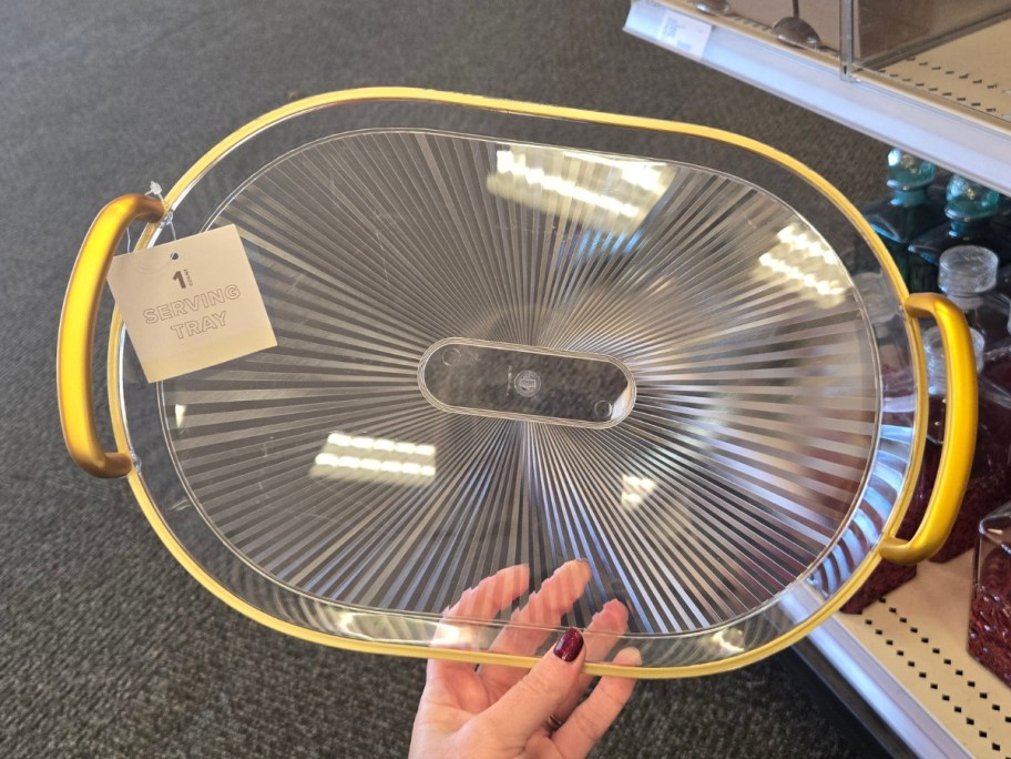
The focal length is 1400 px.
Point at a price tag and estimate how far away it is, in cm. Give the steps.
Position in the image: (190, 304)
Edges: (112, 293), (265, 311)
Size in the image = √((265 - 112)² + (311 - 293)²) = 154 px
Physical size ≈ 7.5 cm
Distance = focal length × physical size / size in the image = 1400 × 7.5 / 154 = 68.2 cm
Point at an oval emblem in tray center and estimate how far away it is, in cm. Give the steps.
Position in the image: (527, 382)
Edges: (418, 371), (633, 395)
Size in the image = √((633 - 418)² + (395 - 371)²) = 216 px
Physical size ≈ 11.6 cm
Distance = focal length × physical size / size in the image = 1400 × 11.6 / 216 = 75.2 cm
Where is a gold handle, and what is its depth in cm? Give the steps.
Position in the image: (83, 334)
Edges: (77, 463), (112, 201)
Size in the image = √((112 - 77)² + (463 - 201)²) = 264 px
Physical size ≈ 11.7 cm
Distance = focal length × physical size / size in the image = 1400 × 11.7 / 264 = 62.0 cm
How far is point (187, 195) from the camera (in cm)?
67.7
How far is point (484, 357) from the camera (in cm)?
74.8
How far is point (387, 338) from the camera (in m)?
0.74
